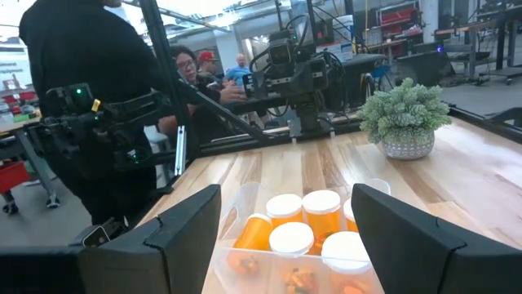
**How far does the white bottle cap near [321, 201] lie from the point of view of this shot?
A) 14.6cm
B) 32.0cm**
B

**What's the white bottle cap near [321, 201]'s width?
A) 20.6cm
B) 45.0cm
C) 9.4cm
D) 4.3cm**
D

